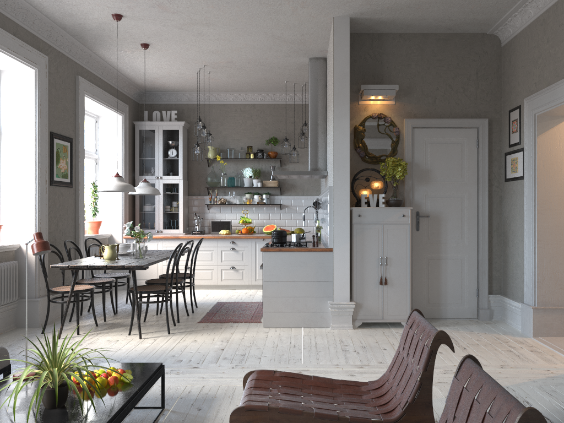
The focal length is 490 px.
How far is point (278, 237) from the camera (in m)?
5.38
